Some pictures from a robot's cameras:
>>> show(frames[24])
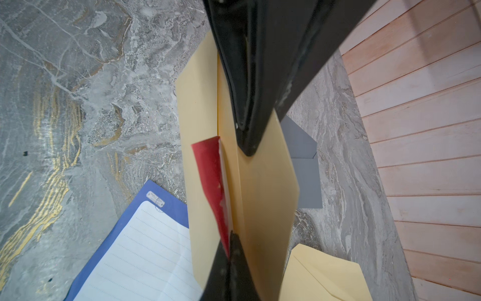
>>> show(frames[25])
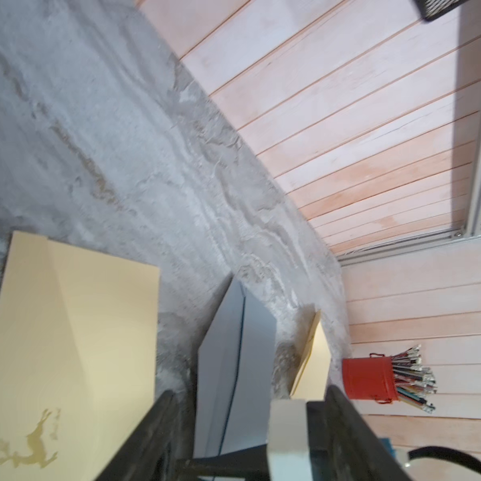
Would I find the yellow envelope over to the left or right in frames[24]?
right
